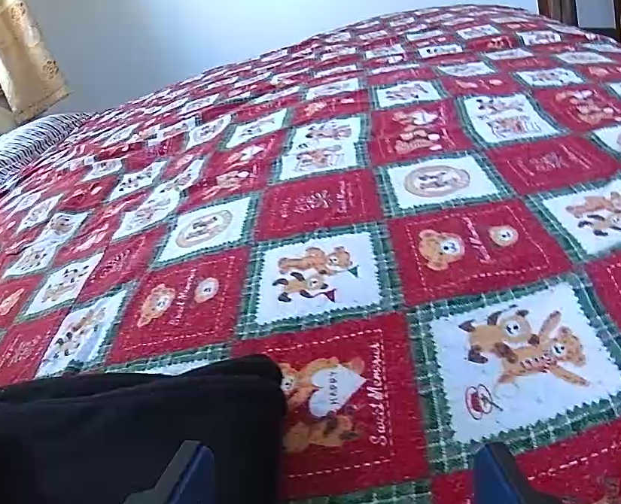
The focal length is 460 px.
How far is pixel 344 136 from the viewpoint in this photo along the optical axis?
0.485 m

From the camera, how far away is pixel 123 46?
2.211m

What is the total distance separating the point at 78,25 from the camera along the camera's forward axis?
2.114 meters

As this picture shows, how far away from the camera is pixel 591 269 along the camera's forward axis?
0.214 m

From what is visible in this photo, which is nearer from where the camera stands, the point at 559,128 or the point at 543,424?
the point at 543,424

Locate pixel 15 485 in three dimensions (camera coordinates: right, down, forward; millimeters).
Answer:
(-150, 108, 173)

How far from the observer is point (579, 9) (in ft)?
10.578

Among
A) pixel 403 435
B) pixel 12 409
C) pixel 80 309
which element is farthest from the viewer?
pixel 80 309

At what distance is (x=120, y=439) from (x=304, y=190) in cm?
26.4

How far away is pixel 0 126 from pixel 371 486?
2026mm

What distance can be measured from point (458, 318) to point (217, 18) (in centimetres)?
237.9

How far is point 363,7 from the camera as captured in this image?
2.121 meters

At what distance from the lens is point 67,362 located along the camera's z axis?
0.975 feet

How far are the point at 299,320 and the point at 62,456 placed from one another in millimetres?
147

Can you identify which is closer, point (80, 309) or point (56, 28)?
point (80, 309)

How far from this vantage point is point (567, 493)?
124 millimetres

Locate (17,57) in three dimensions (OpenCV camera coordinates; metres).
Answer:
(-1.282, -0.908, 1.610)

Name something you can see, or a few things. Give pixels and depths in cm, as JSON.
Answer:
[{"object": "pants", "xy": [95, 470], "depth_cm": 17.2}, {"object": "striped pillow", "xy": [5, 156], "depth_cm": 123.1}, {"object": "bedspread", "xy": [561, 228], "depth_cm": 25.7}]
